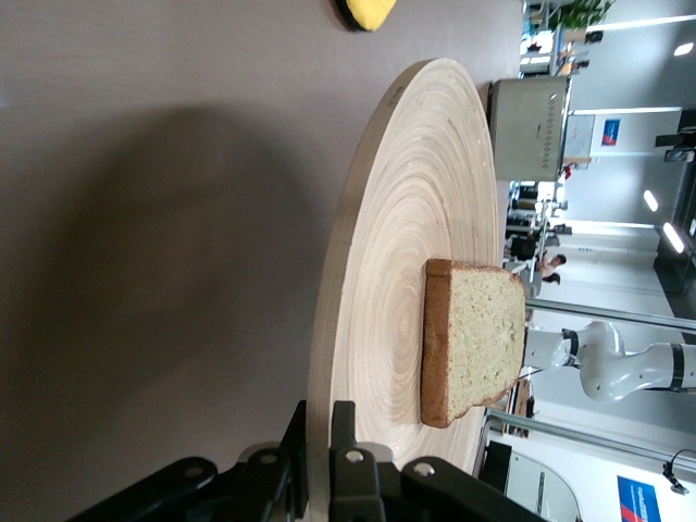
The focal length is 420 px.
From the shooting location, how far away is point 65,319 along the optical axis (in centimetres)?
16.9

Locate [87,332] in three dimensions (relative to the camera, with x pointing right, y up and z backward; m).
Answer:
(-0.112, -0.028, -0.178)

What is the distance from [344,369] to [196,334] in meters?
0.098

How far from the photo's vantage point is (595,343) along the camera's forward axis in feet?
3.627

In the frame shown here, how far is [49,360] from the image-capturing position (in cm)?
16.5

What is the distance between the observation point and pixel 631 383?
1.061 meters

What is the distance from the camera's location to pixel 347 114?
0.371 m

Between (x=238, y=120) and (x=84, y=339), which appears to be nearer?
(x=84, y=339)

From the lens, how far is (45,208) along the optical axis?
0.158 metres

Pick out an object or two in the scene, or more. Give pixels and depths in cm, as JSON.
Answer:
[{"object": "bread", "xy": [473, 337], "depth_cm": 28.5}, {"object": "plate", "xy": [381, 272], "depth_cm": 21.6}]

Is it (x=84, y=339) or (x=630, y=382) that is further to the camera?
(x=630, y=382)

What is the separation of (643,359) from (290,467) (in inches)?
48.05

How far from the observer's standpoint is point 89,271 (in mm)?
176

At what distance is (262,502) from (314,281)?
0.262 m

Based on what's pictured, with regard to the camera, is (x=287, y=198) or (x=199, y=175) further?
(x=287, y=198)

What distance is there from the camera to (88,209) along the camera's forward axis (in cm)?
17.3

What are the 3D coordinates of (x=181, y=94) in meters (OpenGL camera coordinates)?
(-0.085, 0.086, -0.209)

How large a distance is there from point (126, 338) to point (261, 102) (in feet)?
0.528
